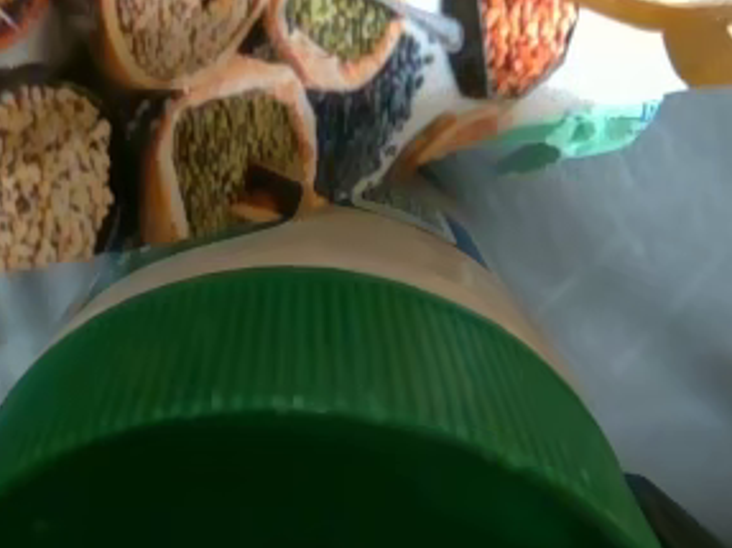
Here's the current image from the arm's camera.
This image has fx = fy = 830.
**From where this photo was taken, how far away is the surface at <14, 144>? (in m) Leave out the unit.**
0.070

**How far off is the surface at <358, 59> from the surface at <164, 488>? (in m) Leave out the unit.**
0.043

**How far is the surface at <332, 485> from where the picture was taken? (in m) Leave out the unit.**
0.063

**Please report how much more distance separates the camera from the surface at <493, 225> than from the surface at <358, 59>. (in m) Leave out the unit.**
0.061

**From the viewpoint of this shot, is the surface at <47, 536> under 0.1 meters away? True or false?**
True

